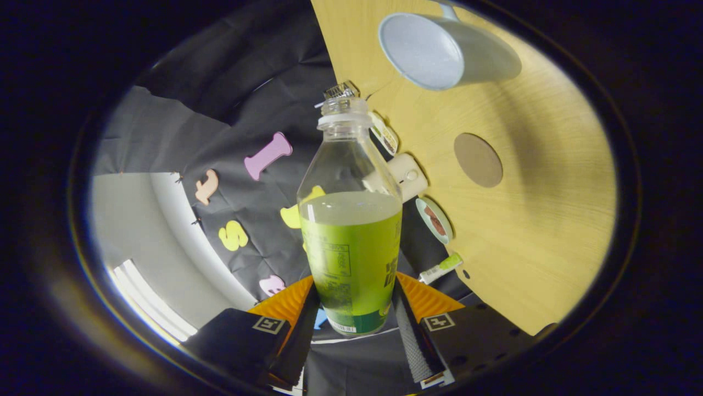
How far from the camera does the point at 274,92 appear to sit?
67.0cm

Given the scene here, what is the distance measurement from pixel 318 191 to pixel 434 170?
499mm

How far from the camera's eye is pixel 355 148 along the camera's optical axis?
92mm

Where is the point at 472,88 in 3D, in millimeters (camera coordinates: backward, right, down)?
(-134, 143, -159)

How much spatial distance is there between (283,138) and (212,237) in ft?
2.917

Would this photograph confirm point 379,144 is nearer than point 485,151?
No

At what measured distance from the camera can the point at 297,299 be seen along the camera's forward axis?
95mm

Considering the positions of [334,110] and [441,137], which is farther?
[441,137]

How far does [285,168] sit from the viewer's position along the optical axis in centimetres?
78.2

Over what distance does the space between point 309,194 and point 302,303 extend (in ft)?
0.261

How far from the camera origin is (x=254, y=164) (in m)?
0.773

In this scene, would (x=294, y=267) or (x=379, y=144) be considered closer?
(x=379, y=144)

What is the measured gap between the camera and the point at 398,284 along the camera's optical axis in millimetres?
117

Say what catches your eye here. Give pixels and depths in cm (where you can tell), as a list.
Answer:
- uncapped bottle (351, 236): 8.7 cm
- cup (439, 49)

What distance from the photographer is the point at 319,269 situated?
3.86 inches

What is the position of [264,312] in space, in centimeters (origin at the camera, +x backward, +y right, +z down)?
(-7.4, -5.5, 7.7)

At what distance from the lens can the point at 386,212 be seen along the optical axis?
91mm

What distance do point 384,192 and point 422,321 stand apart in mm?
83
